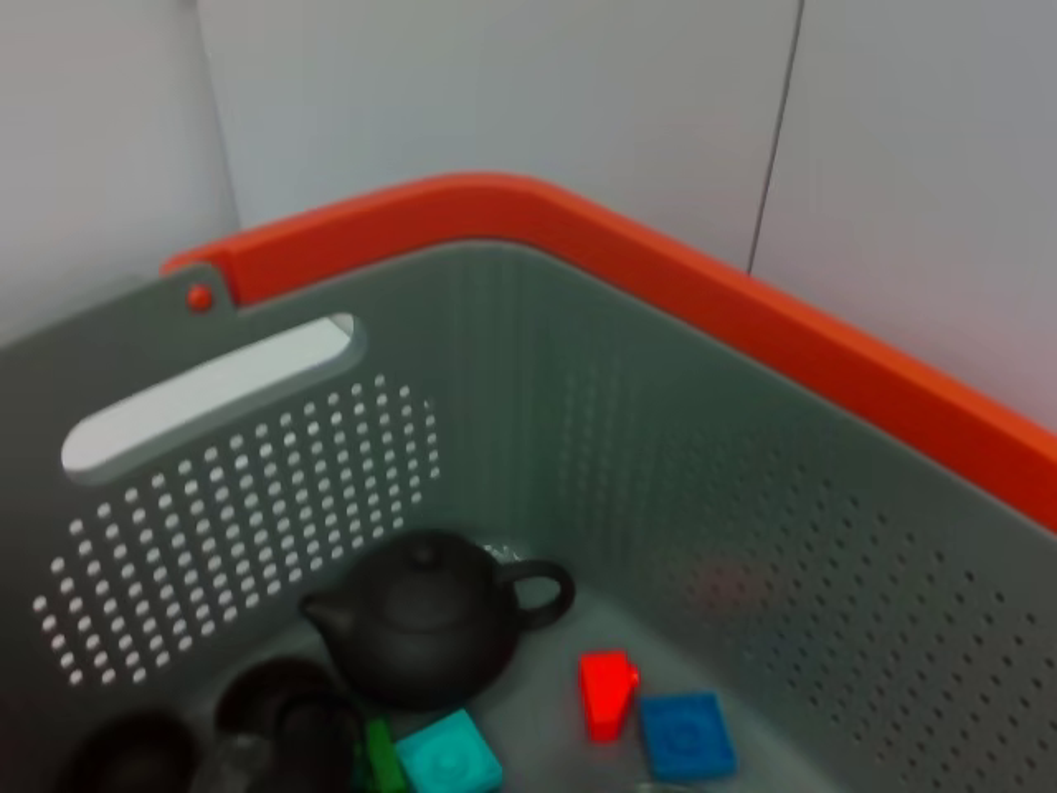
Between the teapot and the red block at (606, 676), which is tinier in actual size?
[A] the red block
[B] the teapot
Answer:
A
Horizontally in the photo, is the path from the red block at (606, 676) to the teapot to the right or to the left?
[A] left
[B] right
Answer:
A
